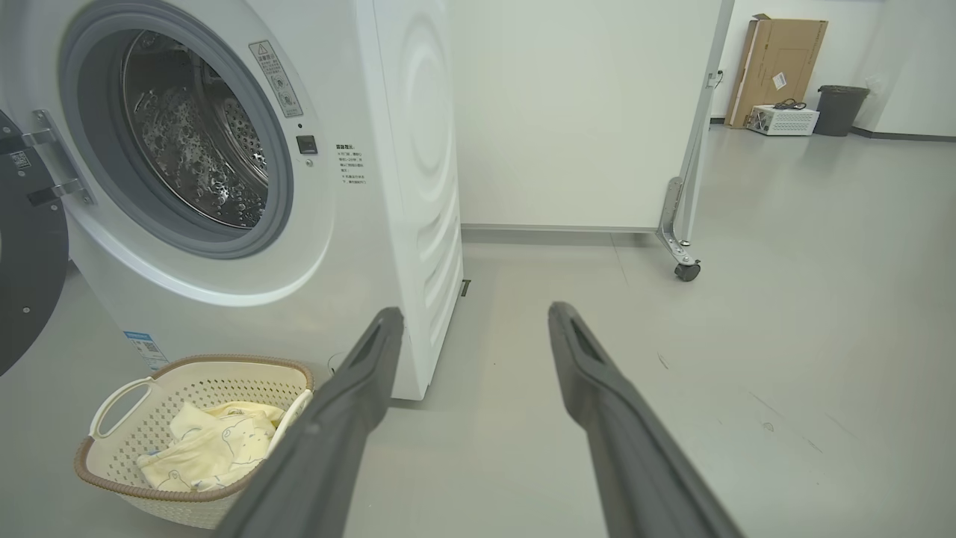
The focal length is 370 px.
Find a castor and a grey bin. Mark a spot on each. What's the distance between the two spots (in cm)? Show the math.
Castor: at (687, 270), depth ≈ 98.9 cm
Grey bin: at (840, 109), depth ≈ 238.2 cm
Offset across the image ≈ 216.5 cm
Depth offset = 238.2 - 98.9 = 139.3 cm
Straight-line distance = sqrt(offset across the image^2 + depth offset^2) = sqrt(216.5^2 + 139.3^2) = 257.4 cm
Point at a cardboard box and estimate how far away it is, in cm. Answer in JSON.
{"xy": [777, 67], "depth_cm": 243.4}
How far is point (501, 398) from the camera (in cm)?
69.6
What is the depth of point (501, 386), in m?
0.719
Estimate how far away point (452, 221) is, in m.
0.832
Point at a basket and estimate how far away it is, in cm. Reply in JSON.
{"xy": [194, 366], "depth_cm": 61.3}
